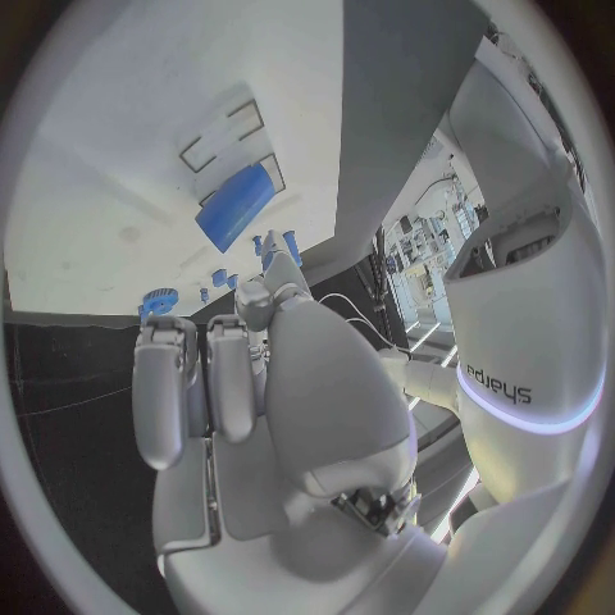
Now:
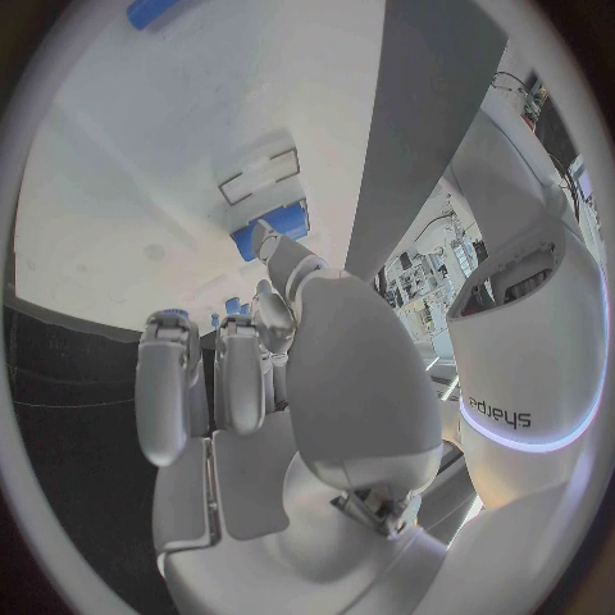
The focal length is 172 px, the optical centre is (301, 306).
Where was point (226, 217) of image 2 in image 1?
[194, 186]
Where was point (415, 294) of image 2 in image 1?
[416, 258]
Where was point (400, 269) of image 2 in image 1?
[400, 233]
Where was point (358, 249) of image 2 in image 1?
[347, 208]
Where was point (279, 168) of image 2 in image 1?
[242, 125]
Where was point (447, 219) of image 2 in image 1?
[449, 182]
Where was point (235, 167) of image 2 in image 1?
[193, 132]
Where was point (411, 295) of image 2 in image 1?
[412, 259]
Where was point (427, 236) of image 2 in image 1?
[427, 199]
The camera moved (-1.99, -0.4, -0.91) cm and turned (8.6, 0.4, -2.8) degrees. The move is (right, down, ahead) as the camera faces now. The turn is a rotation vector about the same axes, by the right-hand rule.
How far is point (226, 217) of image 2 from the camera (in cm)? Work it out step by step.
In image 1: (194, 186)
Lens distortion: too large to triangulate
Depth ≈ 13.7 cm
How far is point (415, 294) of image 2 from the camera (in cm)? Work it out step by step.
In image 1: (416, 258)
Lens distortion: too large to triangulate
Depth ≈ 281.6 cm
